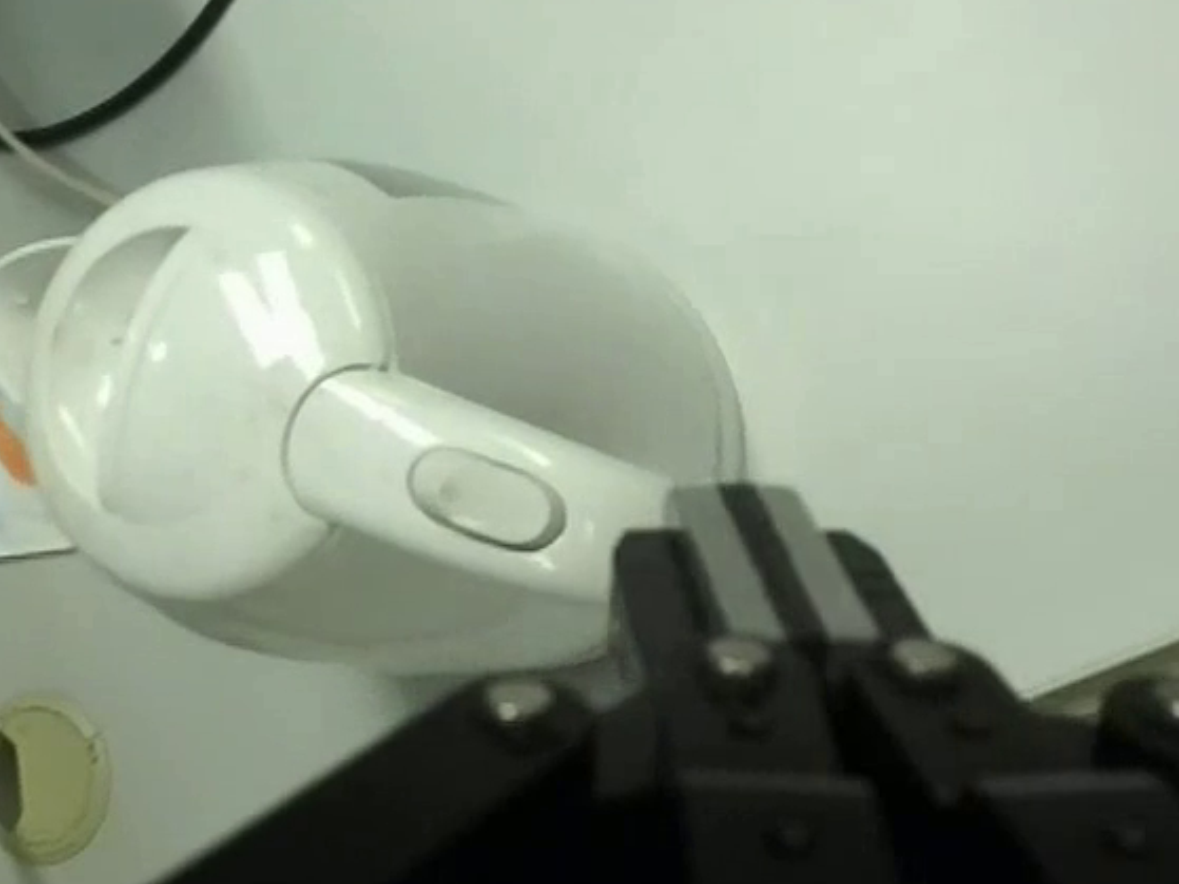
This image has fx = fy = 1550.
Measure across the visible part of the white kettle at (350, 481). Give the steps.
Physical size ≈ 13.6 cm
Edge pixels: (324, 662), (394, 177)
Apparent size = √((394 − 324)² + (662 − 177)²) = 490 px
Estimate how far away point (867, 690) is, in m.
0.126
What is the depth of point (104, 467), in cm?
39.2
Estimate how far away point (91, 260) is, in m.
0.406
